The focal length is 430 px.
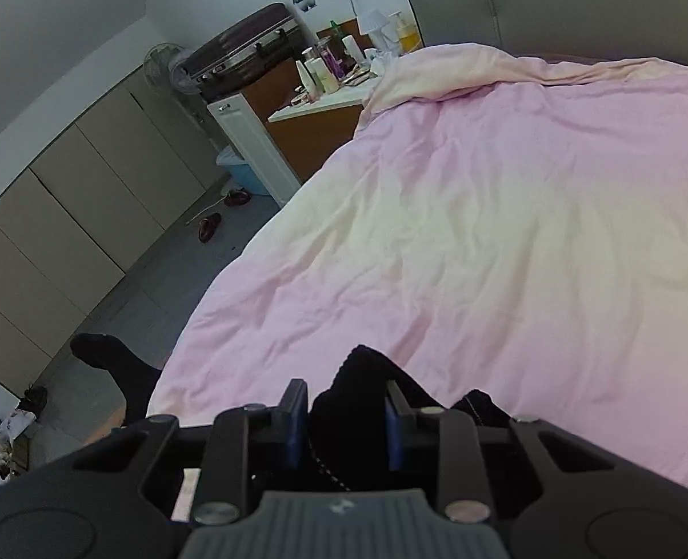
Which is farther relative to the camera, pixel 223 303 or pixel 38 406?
pixel 38 406

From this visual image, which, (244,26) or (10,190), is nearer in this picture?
(244,26)

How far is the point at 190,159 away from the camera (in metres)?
2.729

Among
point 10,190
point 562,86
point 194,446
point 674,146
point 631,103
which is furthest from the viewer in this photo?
point 10,190

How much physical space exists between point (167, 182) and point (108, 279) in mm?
794

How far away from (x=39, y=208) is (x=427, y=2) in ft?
8.407

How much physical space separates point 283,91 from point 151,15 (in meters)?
1.582

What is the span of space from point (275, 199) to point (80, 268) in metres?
1.558

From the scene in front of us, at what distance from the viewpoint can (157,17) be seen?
2.209 m

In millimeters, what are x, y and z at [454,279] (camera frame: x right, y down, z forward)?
(129, -1, 483)

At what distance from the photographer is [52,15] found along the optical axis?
1.579 m

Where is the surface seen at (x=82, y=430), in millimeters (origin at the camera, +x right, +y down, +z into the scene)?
(-1365, 782, 1792)

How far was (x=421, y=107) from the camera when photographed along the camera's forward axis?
0.770m

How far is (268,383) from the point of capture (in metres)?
0.535

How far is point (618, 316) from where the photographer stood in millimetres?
343

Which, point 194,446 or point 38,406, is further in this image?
point 38,406

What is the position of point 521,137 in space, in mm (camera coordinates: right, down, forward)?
(272, -219, 582)

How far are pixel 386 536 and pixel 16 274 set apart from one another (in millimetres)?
3086

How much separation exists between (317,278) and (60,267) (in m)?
2.595

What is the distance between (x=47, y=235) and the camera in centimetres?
228.9

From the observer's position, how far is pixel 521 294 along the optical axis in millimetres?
420

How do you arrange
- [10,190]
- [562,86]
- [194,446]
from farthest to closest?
1. [10,190]
2. [562,86]
3. [194,446]

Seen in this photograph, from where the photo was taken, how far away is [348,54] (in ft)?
4.750
